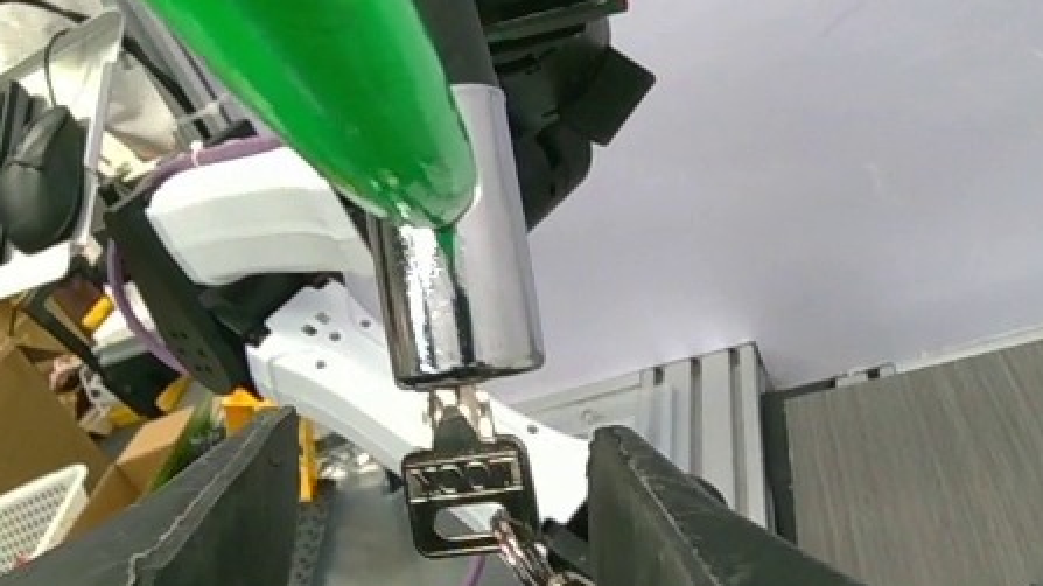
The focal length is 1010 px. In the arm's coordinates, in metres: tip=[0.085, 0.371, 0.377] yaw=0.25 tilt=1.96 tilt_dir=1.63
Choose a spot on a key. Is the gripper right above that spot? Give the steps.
Key: pixel (467, 500)
Where the gripper would land: below the picture
Error right in the picture ≈ 0.003 m
Error up in the picture ≈ -0.010 m, after correcting for the viewing angle (in raw pixels, the point is above the landing spot)
Picture right, in the arm's axes = (cos(yaw), sin(yaw)) = (cos(0.25), sin(0.25)) = (0.969, 0.247)
Picture up, in the arm's axes = (-sin(yaw), cos(yaw)) = (-0.247, 0.969)
Move = error right · picture right + error up · picture up = 0.003 · (0.969, 0.247) + (-0.010) · (-0.247, 0.969) = (0.005, -0.009) m
New position = tip + move = (0.085, 0.371) + (0.005, -0.009) = (0.090, 0.362) m
Distance to move = √(0.005² + (-0.009)²) = 0.010 m
Lined up (within 0.02 m)? 0.010 < 0.02, so yes
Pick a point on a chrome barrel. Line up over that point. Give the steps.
Chrome barrel: pixel (460, 283)
Where the gripper would land: below the picture
Error right in the picture ≈ 0.015 m
Error up in the picture ≈ -0.008 m, after correcting for the viewing angle (in raw pixels, the point is above the landing spot)
Picture right, in the arm's axes = (cos(yaw), sin(yaw)) = (cos(0.25), sin(0.25)) = (0.969, 0.247)
Picture up, in the arm's axes = (-sin(yaw), cos(yaw)) = (-0.247, 0.969)
Move = error right · picture right + error up · picture up = 0.015 · (0.969, 0.247) + (-0.008) · (-0.247, 0.969) = (0.017, -0.004) m
New position = tip + move = (0.085, 0.371) + (0.017, -0.004) = (0.102, 0.367) m
Distance to move = √(0.017² + (-0.004)²) = 0.017 m
Lined up before the move (within 0.02 m)? 0.017 < 0.02, so yes
